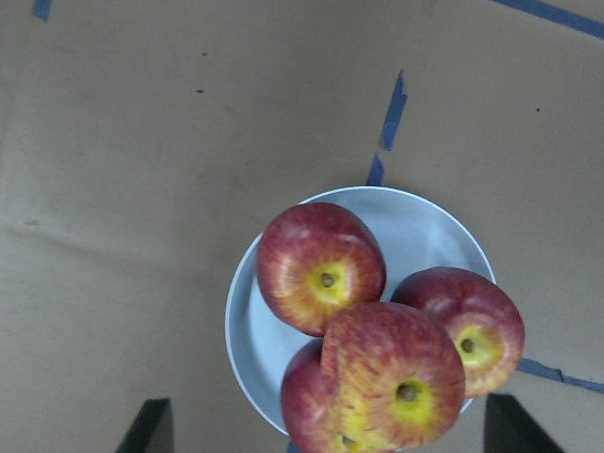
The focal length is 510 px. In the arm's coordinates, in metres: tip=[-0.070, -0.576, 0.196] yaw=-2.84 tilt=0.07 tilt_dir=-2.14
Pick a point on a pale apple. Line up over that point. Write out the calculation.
Pale apple: at (391, 364)
Spot straight below the gripper: (299, 319)
Gap right in the picture ~ 0.036 m
Gap up in the picture ~ -0.007 m
Picture right, in the arm's axes = (cos(yaw), sin(yaw)) = (cos(-2.84), sin(-2.84)) = (-0.955, -0.297)
Picture up, in the arm's axes = (-sin(yaw), cos(yaw)) = (0.297, -0.955)
Move = gap right * picture right + gap up * picture up = 0.036 * (-0.955, -0.297) + (-0.007) * (0.297, -0.955) = (-0.036, -0.004) m
Goal = tip + move = (-0.070, -0.576) + (-0.036, -0.004) = (-0.106, -0.580) m
Length of the move = sqrt((-0.036)**2 + (-0.004)**2) = 0.036 m
Lined up before moving (within 0.02 m)? 0.036 >= 0.02, so no
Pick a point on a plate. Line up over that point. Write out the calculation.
Plate: at (419, 235)
Spot straight below the gripper: (299, 319)
Gap right in the picture ~ 0.086 m
Gap up in the picture ~ 0.040 m
Picture right, in the arm's axes = (cos(yaw), sin(yaw)) = (cos(-2.84), sin(-2.84)) = (-0.955, -0.297)
Picture up, in the arm's axes = (-sin(yaw), cos(yaw)) = (0.297, -0.955)
Move = gap right * picture right + gap up * picture up = 0.086 * (-0.955, -0.297) + 0.040 * (0.297, -0.955) = (-0.070, -0.064) m
Goal = tip + move = (-0.070, -0.576) + (-0.070, -0.064) = (-0.140, -0.640) m
Length of the move = sqrt((-0.070)**2 + (-0.064)**2) = 0.095 m
Lined up before moving (within 0.02 m)? 0.095 >= 0.02, so no
